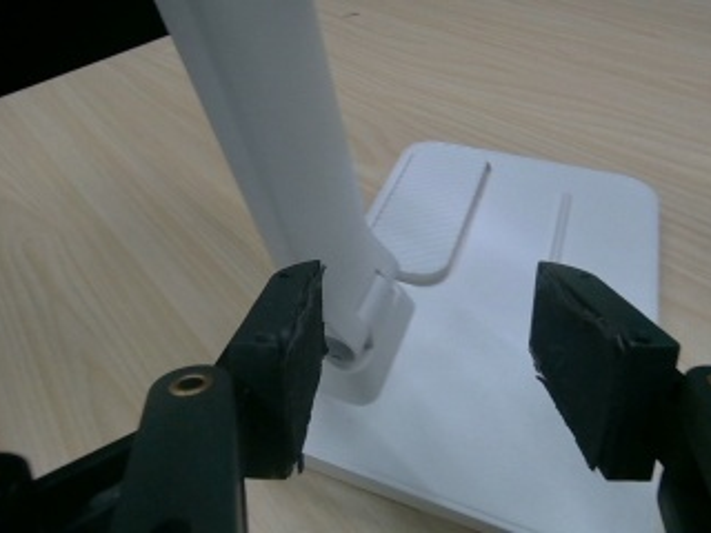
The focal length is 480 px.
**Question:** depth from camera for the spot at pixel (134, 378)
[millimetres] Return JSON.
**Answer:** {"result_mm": 195}

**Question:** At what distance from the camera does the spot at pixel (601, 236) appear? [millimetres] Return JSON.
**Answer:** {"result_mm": 197}

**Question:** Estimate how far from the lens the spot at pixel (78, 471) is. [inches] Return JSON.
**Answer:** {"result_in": 2.5}

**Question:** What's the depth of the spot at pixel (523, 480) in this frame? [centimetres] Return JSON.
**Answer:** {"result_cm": 13.7}

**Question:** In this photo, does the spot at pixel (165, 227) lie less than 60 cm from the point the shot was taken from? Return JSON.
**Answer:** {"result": true}

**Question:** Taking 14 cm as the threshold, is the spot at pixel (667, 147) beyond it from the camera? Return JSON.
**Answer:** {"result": true}

